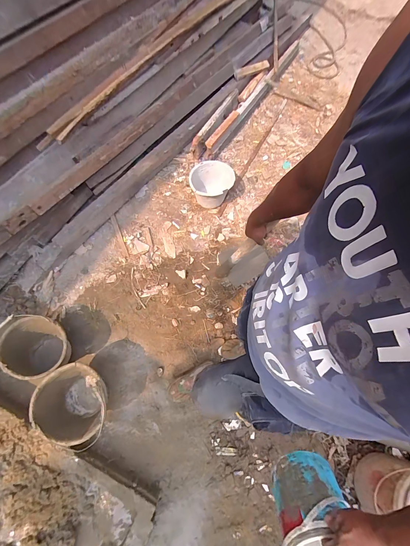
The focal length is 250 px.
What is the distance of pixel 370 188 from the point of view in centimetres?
21.7

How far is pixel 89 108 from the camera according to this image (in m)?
1.316

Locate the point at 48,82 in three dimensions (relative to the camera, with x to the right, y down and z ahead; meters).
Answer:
(-0.804, -0.982, 1.275)

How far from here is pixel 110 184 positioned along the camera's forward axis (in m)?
1.534

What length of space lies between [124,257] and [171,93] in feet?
4.206

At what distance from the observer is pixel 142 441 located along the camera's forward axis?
114.0 cm

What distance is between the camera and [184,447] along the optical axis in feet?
3.774

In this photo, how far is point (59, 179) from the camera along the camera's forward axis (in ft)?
4.407

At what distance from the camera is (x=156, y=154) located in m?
1.714

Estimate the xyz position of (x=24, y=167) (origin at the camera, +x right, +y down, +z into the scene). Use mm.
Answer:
(-932, -548, 1281)

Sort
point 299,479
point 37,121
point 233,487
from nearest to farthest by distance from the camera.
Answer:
point 299,479 → point 233,487 → point 37,121

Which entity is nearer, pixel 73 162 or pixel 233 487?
pixel 233 487

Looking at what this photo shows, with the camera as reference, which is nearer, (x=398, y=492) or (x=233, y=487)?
(x=398, y=492)

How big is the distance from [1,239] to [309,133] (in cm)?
236.2

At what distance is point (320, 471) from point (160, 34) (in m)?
2.497

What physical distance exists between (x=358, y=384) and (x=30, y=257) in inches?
65.61

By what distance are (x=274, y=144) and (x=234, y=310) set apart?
1476 millimetres

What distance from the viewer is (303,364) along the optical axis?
1.112 feet

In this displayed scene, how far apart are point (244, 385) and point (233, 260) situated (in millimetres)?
507

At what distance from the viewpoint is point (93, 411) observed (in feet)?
3.822

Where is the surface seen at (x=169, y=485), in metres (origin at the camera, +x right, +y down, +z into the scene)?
(-0.156, 0.924, 1.076)

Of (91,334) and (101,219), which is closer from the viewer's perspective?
(91,334)

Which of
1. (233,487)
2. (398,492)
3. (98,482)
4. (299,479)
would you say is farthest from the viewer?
(233,487)
